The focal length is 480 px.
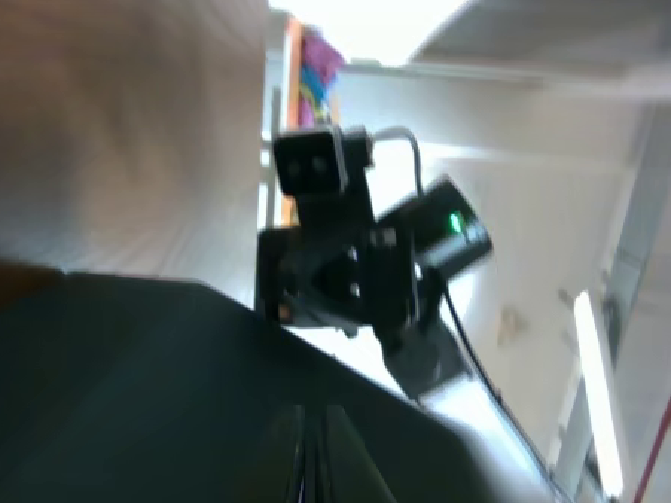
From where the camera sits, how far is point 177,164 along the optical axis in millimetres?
474

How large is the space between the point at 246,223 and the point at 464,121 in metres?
2.60

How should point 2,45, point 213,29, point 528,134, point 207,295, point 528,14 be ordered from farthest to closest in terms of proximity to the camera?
point 528,134 → point 528,14 → point 213,29 → point 207,295 → point 2,45

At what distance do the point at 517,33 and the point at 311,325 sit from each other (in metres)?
2.93

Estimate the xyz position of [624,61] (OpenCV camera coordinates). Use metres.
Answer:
(1.592, -1.049, 2.755)

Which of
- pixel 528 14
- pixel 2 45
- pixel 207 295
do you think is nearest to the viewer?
pixel 2 45

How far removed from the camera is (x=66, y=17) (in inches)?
10.35

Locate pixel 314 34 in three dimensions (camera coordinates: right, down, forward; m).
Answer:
(-0.063, -0.632, 1.414)

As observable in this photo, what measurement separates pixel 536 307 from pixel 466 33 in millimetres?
1878

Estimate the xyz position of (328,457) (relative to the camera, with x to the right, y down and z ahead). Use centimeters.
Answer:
(-0.1, 3.0, 7.0)

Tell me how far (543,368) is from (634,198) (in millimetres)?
1310

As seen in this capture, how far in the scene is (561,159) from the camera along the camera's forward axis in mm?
3172

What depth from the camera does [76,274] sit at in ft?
0.92

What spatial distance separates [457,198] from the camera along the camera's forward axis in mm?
360

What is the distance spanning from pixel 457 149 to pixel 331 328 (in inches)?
122.01

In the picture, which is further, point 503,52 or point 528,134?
point 528,134

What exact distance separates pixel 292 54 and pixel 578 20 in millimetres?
2167

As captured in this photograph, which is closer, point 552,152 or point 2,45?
point 2,45

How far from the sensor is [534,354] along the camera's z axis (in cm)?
354.6

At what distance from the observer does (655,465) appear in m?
2.86

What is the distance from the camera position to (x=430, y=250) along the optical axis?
36.2 cm

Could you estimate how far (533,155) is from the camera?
317.5cm

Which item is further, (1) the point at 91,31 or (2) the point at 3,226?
(1) the point at 91,31
